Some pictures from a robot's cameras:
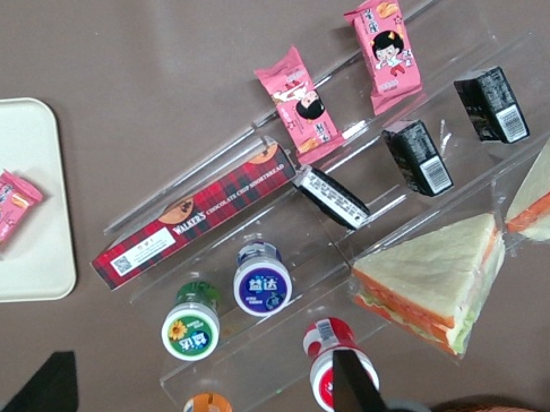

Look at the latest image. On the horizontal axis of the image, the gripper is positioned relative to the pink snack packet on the left.
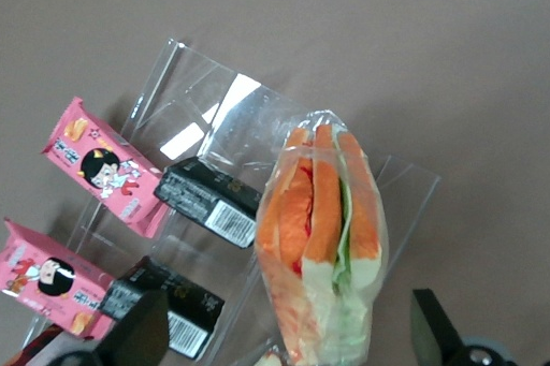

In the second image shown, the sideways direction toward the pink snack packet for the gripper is left.
